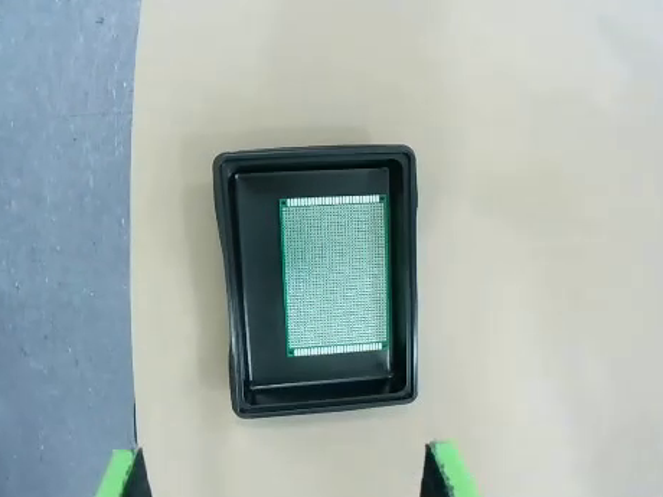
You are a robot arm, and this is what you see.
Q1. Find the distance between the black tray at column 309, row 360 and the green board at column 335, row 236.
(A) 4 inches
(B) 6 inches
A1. (A)

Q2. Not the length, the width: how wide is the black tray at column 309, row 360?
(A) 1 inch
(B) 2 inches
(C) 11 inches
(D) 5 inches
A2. (D)

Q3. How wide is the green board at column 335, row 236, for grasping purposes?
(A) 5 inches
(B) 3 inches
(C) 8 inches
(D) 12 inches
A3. (B)

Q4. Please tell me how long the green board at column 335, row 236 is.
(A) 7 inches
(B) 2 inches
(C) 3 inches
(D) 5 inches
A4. (D)

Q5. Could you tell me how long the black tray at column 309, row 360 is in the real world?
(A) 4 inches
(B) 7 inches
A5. (B)

